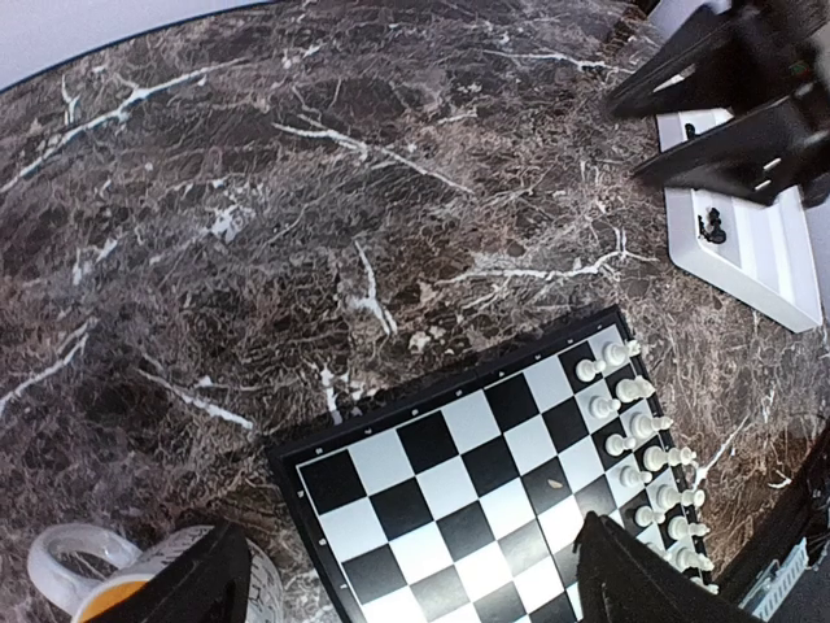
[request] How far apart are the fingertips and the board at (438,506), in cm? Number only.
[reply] 17.7
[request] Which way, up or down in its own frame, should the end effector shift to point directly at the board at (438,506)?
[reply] down
